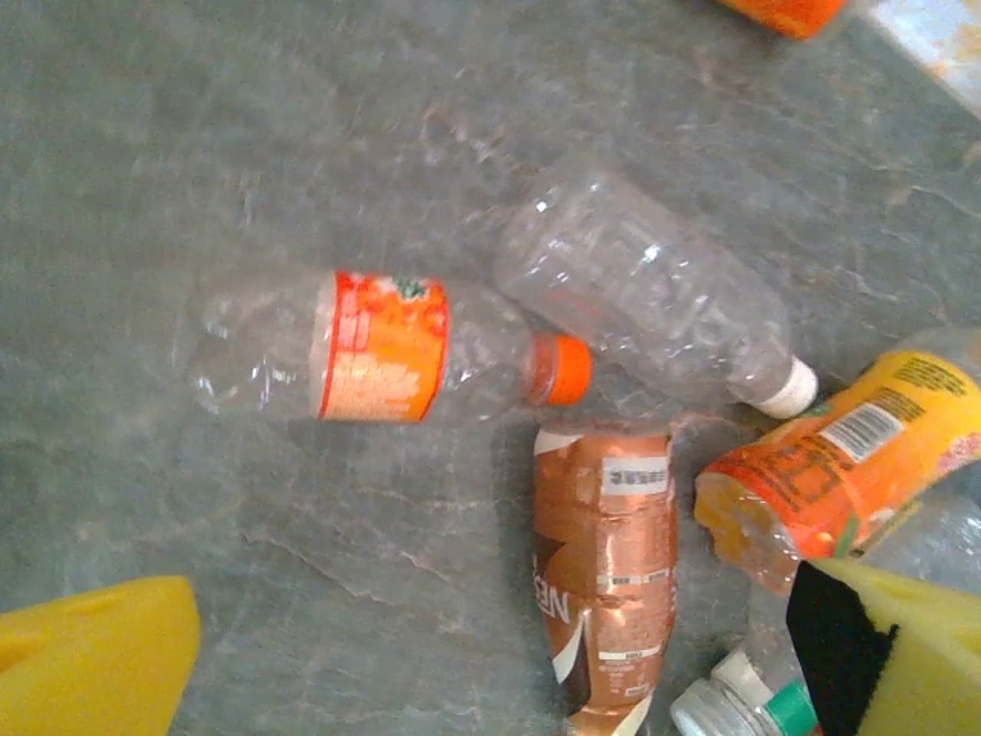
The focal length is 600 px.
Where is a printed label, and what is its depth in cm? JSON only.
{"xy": [390, 321], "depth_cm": 21.1}
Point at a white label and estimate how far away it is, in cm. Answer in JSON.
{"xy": [629, 476], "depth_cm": 22.0}
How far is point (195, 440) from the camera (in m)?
0.24
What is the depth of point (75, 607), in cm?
8.0
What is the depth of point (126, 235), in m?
0.24
